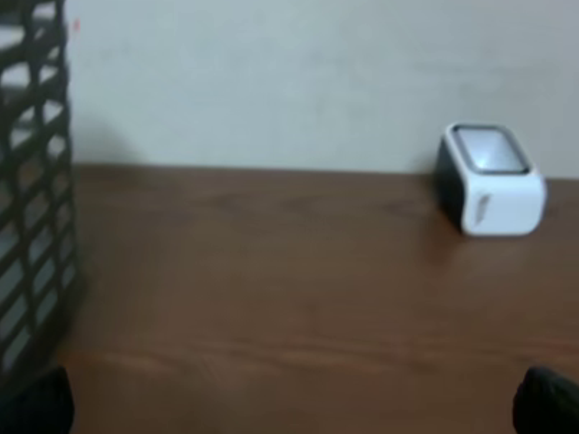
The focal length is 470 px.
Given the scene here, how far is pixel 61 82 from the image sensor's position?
266 mm

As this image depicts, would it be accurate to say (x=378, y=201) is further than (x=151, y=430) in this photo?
Yes

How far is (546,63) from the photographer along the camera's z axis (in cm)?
57.8

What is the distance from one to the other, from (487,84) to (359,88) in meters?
0.162

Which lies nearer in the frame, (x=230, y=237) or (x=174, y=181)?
(x=230, y=237)

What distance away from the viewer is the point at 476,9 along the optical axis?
1.785 feet

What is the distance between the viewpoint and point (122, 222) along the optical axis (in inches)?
19.12

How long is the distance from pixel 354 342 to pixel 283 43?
1.194 ft

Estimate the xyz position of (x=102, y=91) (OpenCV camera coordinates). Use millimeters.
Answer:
(-227, -153, 569)

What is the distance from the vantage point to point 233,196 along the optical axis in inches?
21.73

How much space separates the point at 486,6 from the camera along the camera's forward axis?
1.781ft

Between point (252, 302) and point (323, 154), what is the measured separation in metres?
0.292

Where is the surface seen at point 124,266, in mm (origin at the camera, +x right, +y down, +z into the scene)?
(-149, 45, 420)

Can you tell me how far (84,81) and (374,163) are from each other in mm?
378

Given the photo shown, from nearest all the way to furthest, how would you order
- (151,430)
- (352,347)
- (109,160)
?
(151,430) < (352,347) < (109,160)

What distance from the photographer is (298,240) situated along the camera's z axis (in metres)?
0.473

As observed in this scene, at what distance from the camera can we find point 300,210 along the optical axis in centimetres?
52.9

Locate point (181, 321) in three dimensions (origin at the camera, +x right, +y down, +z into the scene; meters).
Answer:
(-0.084, 0.081, 0.362)

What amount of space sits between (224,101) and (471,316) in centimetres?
37.9

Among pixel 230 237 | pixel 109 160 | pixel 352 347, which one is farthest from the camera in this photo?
pixel 109 160

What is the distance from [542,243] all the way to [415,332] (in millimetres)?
223

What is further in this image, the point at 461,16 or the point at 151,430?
the point at 461,16

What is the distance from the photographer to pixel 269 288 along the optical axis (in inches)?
15.92
